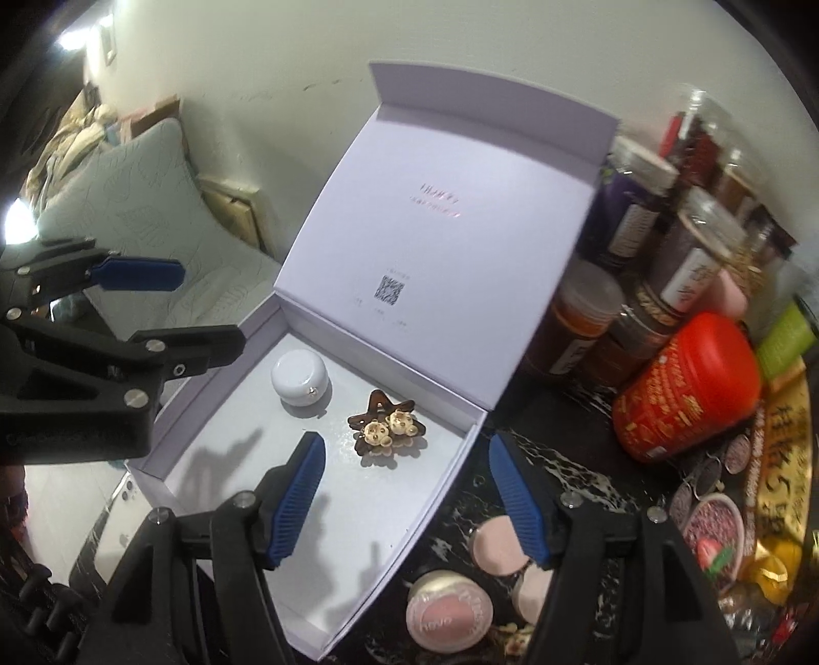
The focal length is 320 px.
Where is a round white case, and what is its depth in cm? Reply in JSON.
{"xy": [300, 379], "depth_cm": 25.3}
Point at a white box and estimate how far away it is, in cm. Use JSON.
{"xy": [440, 492], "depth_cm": 19.6}
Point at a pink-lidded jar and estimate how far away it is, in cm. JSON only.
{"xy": [449, 610], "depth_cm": 14.9}
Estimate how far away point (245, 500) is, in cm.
7.3
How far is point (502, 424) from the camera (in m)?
0.281
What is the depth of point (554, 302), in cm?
24.1
